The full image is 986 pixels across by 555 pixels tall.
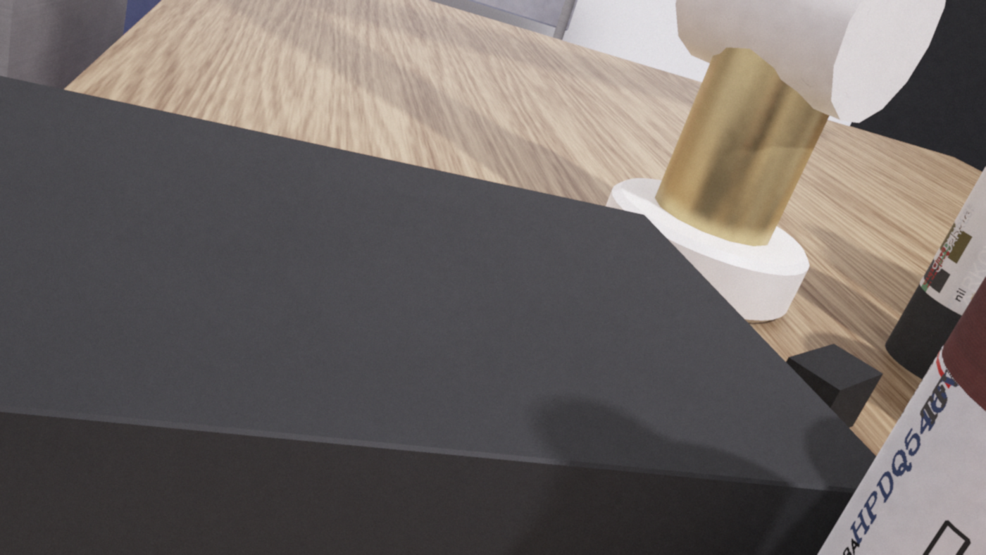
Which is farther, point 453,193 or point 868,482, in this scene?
point 453,193

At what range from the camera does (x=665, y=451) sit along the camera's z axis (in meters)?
0.200

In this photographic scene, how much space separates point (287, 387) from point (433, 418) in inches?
1.23

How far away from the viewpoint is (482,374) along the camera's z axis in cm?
20.6

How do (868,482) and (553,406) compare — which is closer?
(868,482)

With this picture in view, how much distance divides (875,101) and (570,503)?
0.322 metres

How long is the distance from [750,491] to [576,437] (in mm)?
45

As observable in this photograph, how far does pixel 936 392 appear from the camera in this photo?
0.468 feet

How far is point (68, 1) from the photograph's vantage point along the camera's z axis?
3.334 ft

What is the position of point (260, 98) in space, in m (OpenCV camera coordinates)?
(-0.146, -0.113, 0.540)

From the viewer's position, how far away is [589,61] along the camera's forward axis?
112.2 centimetres

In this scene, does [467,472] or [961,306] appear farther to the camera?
[961,306]

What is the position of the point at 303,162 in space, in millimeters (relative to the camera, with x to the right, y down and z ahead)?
(-66, -40, 298)

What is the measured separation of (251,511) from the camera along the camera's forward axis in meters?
0.169

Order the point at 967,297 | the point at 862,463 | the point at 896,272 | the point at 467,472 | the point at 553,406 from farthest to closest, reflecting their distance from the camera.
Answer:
the point at 896,272 → the point at 967,297 → the point at 862,463 → the point at 553,406 → the point at 467,472

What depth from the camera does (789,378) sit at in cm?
26.0

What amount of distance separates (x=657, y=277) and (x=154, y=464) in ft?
0.630

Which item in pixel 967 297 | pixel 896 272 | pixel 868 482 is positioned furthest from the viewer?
pixel 896 272

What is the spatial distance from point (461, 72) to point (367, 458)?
26.60 inches

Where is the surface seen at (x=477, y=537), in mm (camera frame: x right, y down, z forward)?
(-3, 57, 187)

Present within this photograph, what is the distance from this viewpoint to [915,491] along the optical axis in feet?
0.459

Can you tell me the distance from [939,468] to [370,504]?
0.345 feet

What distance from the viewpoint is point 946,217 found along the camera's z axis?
0.902 meters
